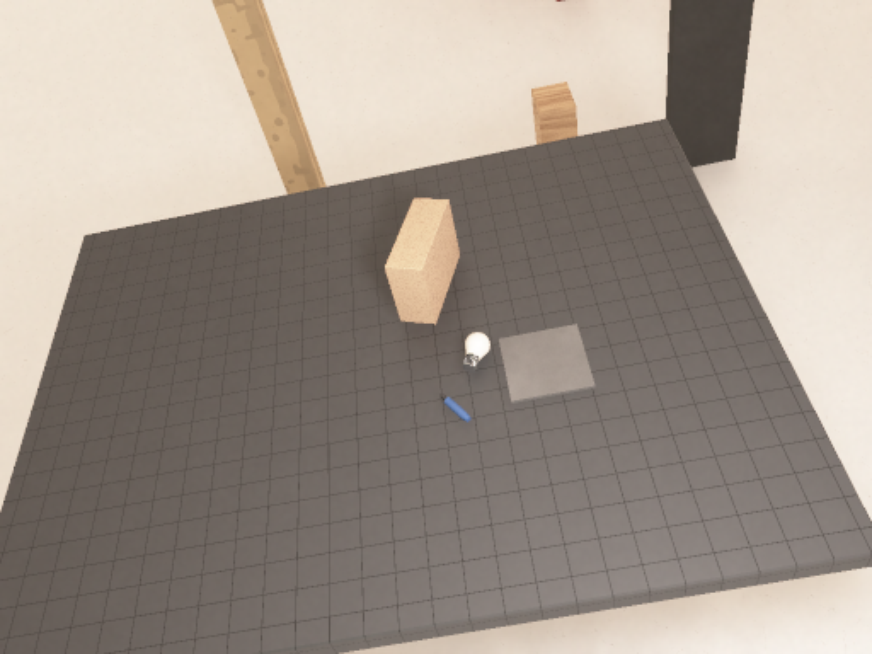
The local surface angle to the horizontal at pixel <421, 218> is 0 deg.
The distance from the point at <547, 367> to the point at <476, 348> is 9 cm.
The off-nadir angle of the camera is 43 deg.
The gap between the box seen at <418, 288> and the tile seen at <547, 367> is 9 cm.
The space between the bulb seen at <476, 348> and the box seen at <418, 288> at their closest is 6 cm.
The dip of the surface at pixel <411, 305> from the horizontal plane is 90 deg.
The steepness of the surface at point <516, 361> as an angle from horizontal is 0 deg.
